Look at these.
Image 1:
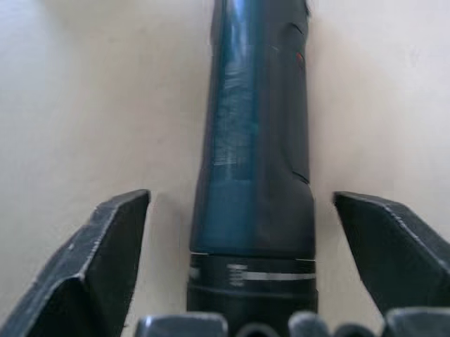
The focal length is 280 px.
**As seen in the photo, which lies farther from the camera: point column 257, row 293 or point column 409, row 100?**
Point column 409, row 100, it's more distant.

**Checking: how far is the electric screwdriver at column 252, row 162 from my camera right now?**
About 7.9 cm.

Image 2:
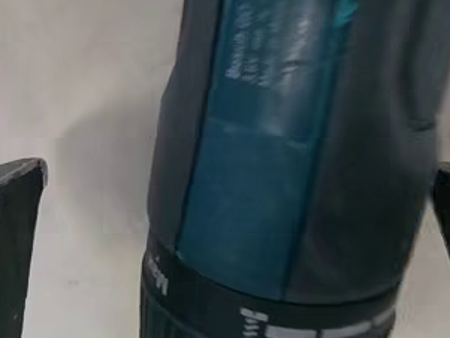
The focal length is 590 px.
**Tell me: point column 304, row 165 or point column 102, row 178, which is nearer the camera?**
The closer one is point column 304, row 165.

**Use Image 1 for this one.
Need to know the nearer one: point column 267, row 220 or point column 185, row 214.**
Point column 267, row 220 is closer to the camera.

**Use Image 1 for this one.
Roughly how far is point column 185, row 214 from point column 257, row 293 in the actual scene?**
Somewhere around 4.5 cm.

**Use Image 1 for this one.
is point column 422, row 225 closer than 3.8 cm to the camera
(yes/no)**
no

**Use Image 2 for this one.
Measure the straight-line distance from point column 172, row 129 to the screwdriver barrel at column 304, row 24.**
roughly 2.5 cm

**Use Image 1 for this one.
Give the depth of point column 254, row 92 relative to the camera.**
It's about 8.6 cm away.

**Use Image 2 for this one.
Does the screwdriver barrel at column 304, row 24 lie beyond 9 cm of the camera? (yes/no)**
no

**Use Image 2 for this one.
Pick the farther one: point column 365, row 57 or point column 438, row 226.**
Point column 438, row 226.

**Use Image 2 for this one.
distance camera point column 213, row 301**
Depth: 8.1 cm.

